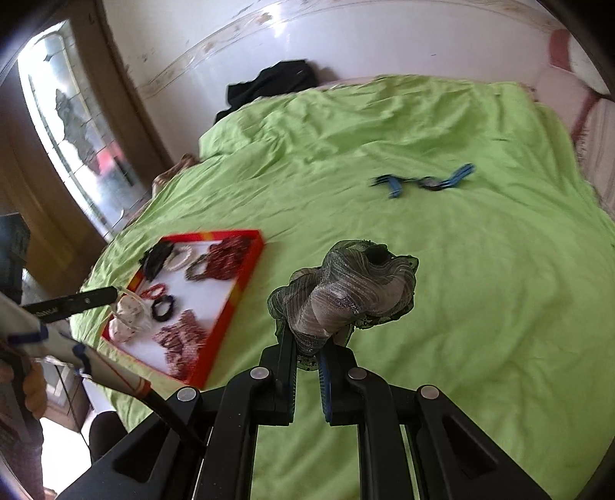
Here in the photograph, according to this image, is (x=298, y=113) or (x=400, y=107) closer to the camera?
(x=400, y=107)

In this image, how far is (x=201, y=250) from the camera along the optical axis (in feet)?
1.386

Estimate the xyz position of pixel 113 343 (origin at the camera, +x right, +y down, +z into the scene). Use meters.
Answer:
(-0.351, 0.146, 0.310)

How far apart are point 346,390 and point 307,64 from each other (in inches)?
34.24

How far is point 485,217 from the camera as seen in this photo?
0.294 m

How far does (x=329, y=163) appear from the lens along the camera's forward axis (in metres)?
0.501

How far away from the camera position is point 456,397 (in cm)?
16.2

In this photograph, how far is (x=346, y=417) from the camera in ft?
0.207

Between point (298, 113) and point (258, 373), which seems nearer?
point (258, 373)

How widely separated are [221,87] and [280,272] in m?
0.961

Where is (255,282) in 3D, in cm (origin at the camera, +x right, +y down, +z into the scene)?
(-7.0, 2.6, 33.9)

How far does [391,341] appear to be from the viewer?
231 millimetres

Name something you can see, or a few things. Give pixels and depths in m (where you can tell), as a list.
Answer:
- grey-green scrunchie (346, 292): 0.086 m
- window (77, 127)

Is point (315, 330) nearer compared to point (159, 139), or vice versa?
point (315, 330)

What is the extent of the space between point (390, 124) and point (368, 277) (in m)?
0.496

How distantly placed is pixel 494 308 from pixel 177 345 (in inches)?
15.25

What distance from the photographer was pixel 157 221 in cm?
59.0

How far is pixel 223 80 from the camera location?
2.459 ft
